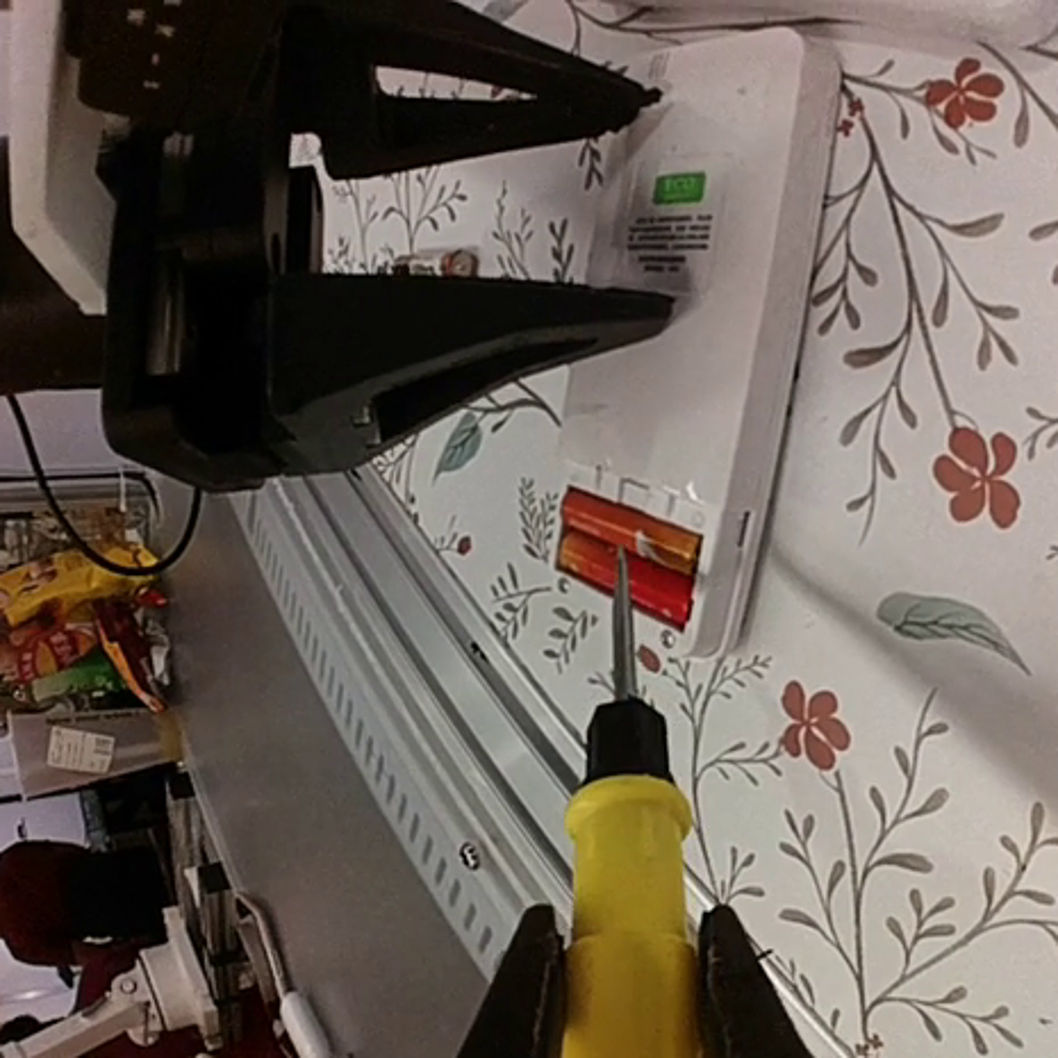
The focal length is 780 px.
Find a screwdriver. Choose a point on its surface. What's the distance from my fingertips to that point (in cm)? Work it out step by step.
Where the fingertips would meet: at (632, 937), depth: about 9.3 cm
Screwdriver: at (631, 1022), depth: about 6.7 cm
Ahead = object depth - fingertip depth = 6.7 - 9.3 = -2.6 cm
Right of the fingertips: about 0.0 cm
Down from the fingertips: about -0.4 cm
Straight-line distance = sqrt(ahead^2 + right^2 + down^2) = sqrt((-2.6)^2 + 0.0^2 + (-0.4)^2) = 2.6 cm
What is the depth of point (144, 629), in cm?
66.5
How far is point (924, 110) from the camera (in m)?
0.128
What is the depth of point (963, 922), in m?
0.132
